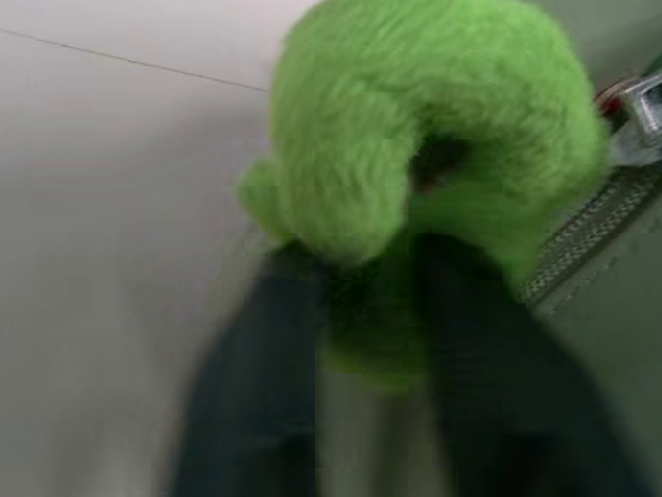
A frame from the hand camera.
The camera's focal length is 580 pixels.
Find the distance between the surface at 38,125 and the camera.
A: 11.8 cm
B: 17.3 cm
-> B
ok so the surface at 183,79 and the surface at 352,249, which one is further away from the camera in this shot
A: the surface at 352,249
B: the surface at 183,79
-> B
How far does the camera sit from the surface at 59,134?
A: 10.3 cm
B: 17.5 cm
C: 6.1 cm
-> B
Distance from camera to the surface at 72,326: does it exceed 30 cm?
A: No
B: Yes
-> A
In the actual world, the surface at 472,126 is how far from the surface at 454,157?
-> 1.0 cm
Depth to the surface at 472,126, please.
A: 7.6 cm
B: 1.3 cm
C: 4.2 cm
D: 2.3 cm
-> A
